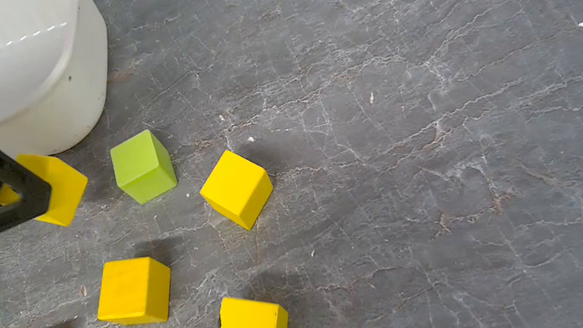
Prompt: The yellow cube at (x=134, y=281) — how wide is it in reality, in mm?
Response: 39 mm

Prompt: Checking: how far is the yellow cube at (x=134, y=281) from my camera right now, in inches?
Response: 8.9 in

